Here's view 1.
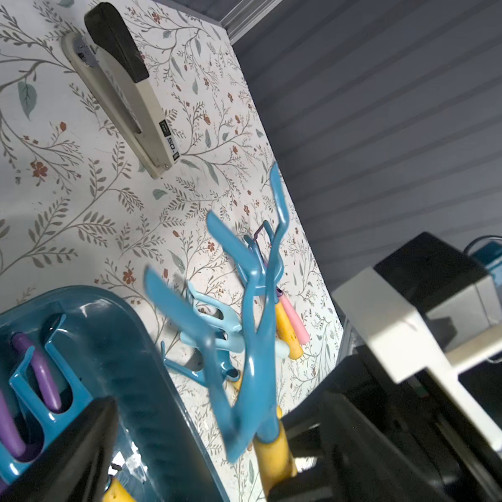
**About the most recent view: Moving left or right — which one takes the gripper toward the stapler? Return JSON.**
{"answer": "left"}

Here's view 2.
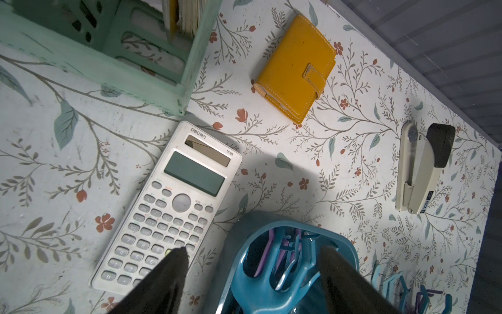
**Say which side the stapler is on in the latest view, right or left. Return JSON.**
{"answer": "right"}

